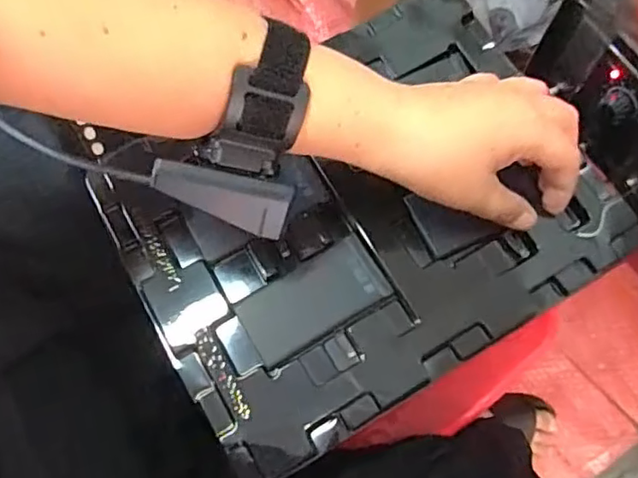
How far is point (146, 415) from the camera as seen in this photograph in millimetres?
372

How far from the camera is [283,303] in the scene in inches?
13.74

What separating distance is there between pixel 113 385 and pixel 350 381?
0.147 meters

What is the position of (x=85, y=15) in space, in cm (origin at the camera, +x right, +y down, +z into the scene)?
(-9.0, -8.6, 22.4)

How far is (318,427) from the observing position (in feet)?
1.075

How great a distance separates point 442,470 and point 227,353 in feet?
0.558

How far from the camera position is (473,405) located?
0.495 m

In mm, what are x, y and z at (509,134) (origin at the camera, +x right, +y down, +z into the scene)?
(96, -53, 296)

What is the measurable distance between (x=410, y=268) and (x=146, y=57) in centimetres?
19.4

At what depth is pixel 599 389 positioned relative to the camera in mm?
949

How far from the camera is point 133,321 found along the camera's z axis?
15.98 inches

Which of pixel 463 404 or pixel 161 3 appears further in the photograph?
pixel 463 404

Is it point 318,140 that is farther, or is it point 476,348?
point 476,348

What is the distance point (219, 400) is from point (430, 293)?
13.7 centimetres

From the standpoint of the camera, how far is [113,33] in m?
0.231

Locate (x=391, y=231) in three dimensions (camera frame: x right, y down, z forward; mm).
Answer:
(44, -5, 361)

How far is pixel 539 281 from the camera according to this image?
1.150ft

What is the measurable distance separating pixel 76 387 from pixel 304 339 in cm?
13.1

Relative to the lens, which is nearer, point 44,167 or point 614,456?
point 44,167

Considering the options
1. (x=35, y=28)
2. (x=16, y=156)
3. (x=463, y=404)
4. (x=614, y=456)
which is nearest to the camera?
(x=35, y=28)

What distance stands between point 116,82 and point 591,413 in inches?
36.79

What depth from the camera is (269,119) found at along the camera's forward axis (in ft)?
0.873

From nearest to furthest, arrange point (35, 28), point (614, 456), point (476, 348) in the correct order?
point (35, 28)
point (476, 348)
point (614, 456)
